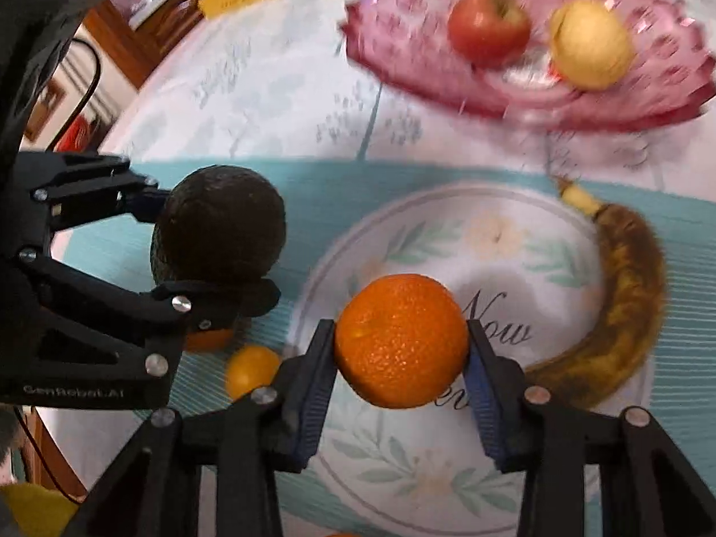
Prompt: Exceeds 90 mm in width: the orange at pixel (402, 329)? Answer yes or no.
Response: no

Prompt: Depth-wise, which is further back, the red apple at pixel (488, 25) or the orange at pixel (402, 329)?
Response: the red apple

